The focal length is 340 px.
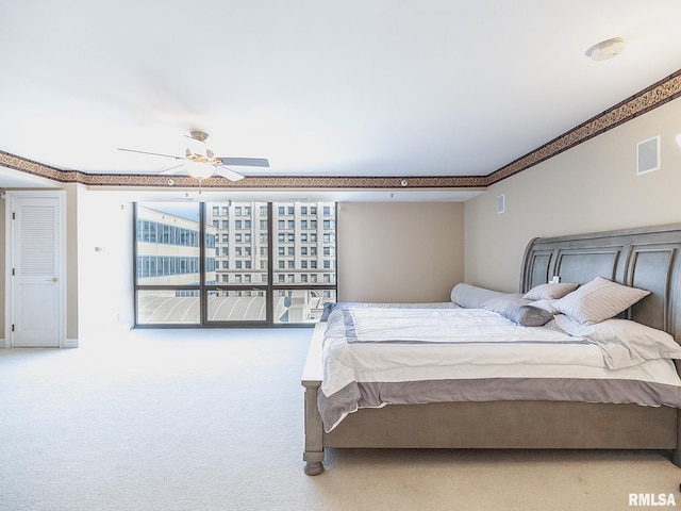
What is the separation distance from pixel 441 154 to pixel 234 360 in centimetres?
351

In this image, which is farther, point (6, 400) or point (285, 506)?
point (6, 400)

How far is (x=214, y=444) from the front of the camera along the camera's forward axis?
2.41m

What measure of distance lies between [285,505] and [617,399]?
207 cm

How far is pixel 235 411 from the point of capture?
2887mm

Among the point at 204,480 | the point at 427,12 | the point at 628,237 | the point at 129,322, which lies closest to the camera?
the point at 427,12

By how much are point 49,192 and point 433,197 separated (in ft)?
18.3

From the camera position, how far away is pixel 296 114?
289 centimetres

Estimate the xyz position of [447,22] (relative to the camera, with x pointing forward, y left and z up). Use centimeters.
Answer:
(177, -55, 120)

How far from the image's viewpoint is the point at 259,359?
13.9 feet

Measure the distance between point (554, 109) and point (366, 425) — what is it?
9.41 ft

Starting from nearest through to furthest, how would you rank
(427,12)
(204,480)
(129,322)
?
(427,12) < (204,480) < (129,322)

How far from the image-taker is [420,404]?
7.02 feet

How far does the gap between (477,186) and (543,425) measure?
148 inches

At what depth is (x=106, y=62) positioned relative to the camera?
2.11 meters

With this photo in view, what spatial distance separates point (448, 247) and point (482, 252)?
77 centimetres

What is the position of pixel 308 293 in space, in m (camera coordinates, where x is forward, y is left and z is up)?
(6.07, 0.57, -0.67)

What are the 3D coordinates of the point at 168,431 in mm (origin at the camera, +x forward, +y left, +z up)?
(2582, 1294, -1326)

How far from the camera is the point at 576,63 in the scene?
2154 millimetres

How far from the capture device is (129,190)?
4988 mm

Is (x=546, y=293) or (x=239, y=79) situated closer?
(x=239, y=79)

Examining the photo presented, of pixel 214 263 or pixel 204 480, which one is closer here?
pixel 204 480

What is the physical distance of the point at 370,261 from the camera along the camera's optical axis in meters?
5.91
